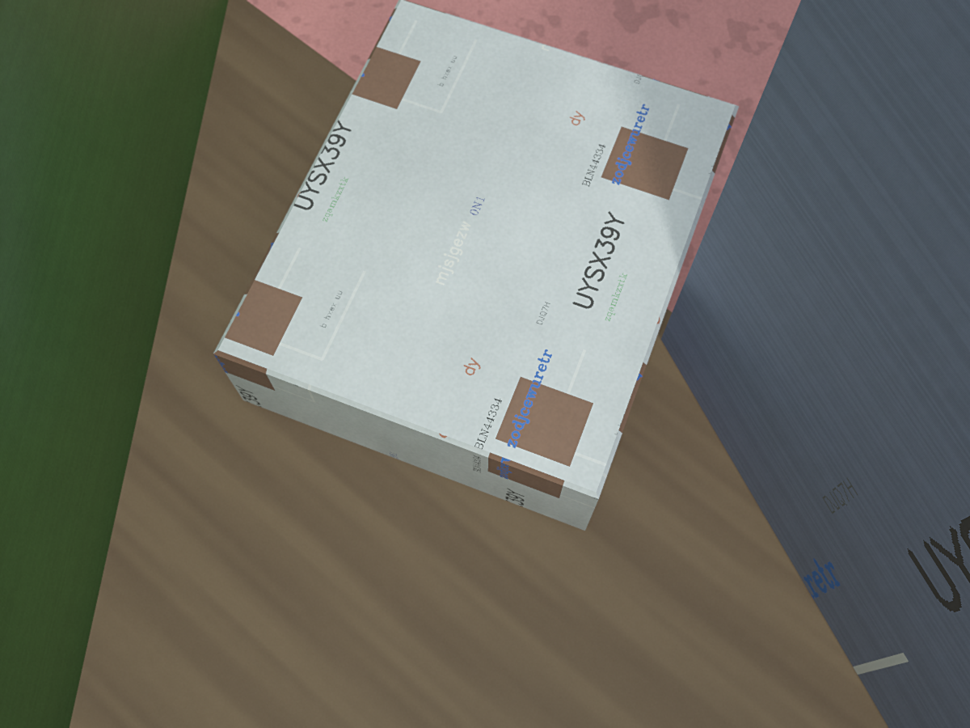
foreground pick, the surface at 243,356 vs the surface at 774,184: the surface at 774,184
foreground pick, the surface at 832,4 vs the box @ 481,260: the surface at 832,4
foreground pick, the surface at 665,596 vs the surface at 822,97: the surface at 822,97
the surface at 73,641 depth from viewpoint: 191 millimetres
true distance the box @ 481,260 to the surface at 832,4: 92 millimetres
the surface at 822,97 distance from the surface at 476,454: 87 millimetres
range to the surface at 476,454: 185 millimetres
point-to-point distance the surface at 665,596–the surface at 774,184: 90 millimetres
